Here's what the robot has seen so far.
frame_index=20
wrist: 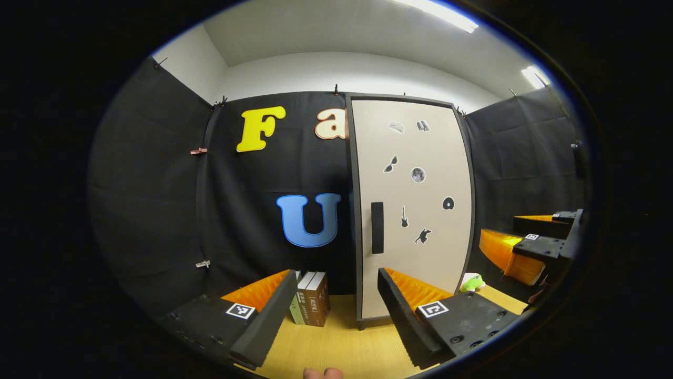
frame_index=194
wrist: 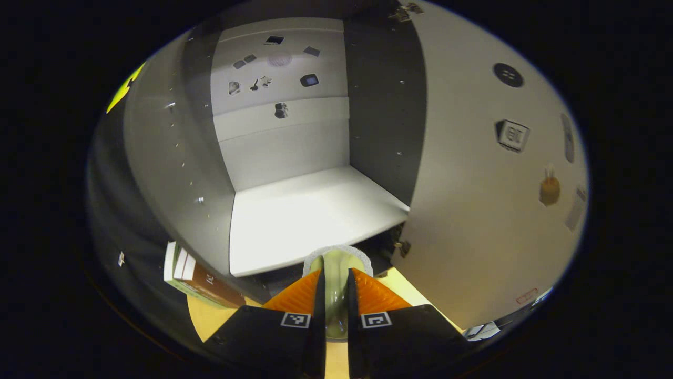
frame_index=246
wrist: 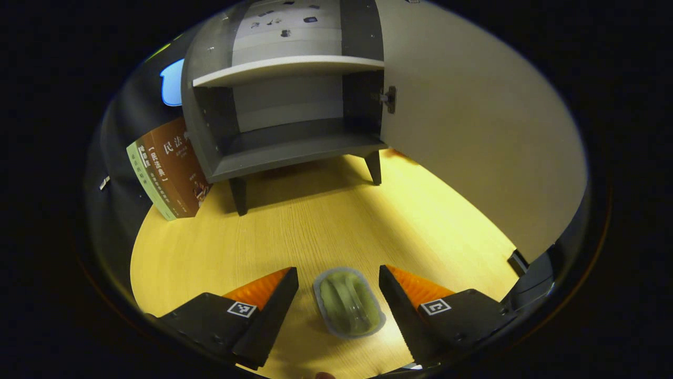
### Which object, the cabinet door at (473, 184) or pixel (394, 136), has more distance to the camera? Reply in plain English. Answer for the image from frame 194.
In terms of distance to the camera, between the cabinet door at (473, 184) and pixel (394, 136) the larger belongs to pixel (394, 136).

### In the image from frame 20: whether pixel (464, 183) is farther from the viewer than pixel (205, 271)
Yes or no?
no

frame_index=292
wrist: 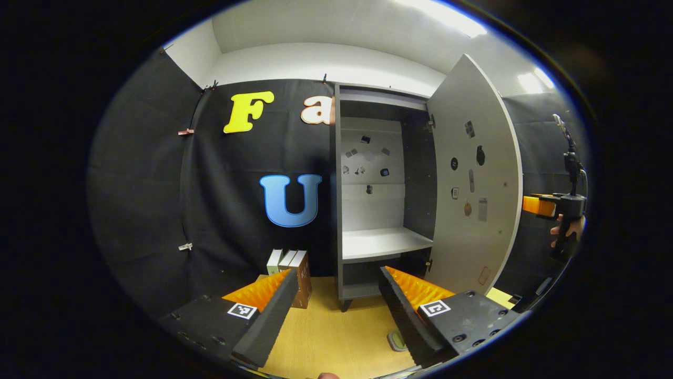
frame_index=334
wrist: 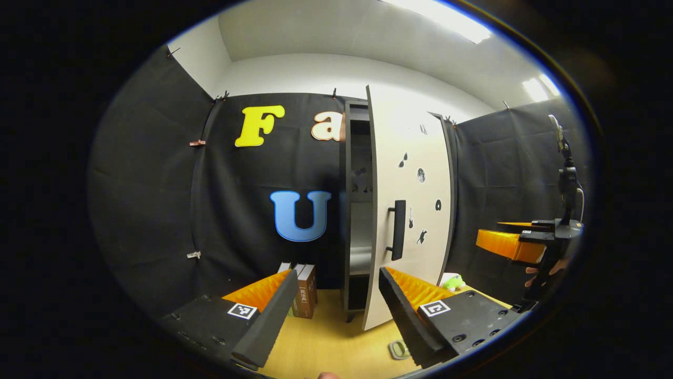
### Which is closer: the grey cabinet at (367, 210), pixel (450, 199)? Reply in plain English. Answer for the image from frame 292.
When the grey cabinet at (367, 210) and pixel (450, 199) are compared by distance to the camera, the closer is pixel (450, 199).

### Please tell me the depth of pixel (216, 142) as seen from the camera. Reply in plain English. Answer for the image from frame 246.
Pixel (216, 142) has a depth from the camera of 10.5 inches.

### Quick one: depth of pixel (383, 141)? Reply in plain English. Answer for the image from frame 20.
Relative to the camera, pixel (383, 141) sits at a depth of 16.7 inches.

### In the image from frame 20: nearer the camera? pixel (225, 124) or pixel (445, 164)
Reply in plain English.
Comparing pixel (225, 124) and pixel (445, 164), the smaller distance from the camera belongs to pixel (445, 164).

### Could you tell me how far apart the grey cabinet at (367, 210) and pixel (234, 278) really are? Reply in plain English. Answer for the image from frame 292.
The grey cabinet at (367, 210) and pixel (234, 278) are 35.7 inches apart.

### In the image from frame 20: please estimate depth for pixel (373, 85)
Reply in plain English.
As far as I can tell, pixel (373, 85) is 36.5 inches from the camera.

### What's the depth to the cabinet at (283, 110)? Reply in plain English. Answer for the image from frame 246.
As far as I can tell, the cabinet at (283, 110) is 17.9 inches from the camera.

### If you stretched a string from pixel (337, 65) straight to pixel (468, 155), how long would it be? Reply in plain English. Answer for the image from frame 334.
In the real scene, pixel (337, 65) and pixel (468, 155) are separated by 52.2 inches, point to point.

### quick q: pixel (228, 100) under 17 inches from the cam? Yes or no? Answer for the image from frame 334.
no

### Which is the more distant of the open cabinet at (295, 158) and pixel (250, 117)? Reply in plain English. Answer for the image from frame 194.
Of the pair the open cabinet at (295, 158) and pixel (250, 117), the one farther out is the open cabinet at (295, 158).

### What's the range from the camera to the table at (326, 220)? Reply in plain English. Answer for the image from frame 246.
The table at (326, 220) is at a depth of 12.5 inches.

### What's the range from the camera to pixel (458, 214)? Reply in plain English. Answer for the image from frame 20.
From the lens, pixel (458, 214) is about 15.9 inches away.

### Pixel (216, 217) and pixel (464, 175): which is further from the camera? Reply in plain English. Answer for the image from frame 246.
Of pixel (216, 217) and pixel (464, 175), the one farther from the camera is pixel (216, 217).

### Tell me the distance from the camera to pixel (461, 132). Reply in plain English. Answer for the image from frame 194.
The range from the camera to pixel (461, 132) is 6.4 inches.

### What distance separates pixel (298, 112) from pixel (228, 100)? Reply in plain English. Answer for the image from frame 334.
Measured in 3D, the distance from pixel (298, 112) to pixel (228, 100) is 20.5 inches.

